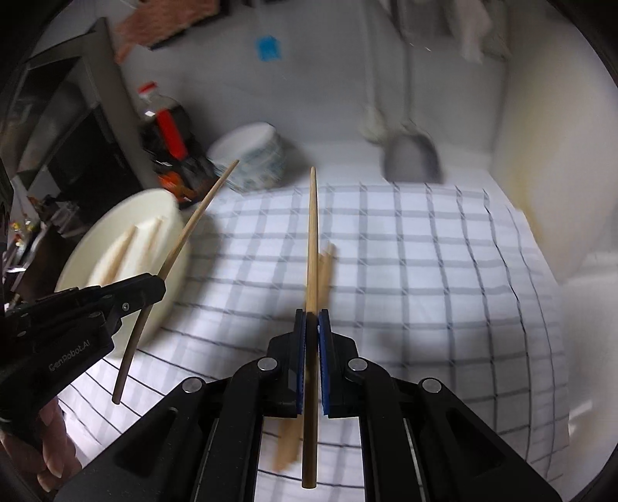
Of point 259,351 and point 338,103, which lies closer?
point 259,351

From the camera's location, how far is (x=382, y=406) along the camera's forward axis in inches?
2.27

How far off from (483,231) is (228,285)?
1.141 feet

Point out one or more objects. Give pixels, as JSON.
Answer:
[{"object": "white bowl", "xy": [170, 209]}]

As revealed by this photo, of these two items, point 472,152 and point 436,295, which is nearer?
point 436,295

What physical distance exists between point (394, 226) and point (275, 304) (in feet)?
0.591

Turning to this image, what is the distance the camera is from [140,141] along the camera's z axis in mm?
378

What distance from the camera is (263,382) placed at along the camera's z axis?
0.070 m

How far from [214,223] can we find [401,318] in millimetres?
305

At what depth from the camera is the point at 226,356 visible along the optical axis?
226 millimetres

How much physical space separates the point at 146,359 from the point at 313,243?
0.841 ft

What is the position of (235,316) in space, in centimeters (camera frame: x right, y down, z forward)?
(-8.4, 5.9, 25.5)

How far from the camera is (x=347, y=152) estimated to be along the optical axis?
15.89 inches

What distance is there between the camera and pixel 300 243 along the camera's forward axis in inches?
12.08

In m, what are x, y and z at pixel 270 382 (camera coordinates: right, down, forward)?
(-0.013, 0.040, 0.073)

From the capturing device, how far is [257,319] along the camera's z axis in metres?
0.250

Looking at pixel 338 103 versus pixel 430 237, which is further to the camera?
pixel 338 103

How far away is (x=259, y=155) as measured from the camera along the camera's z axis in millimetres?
322
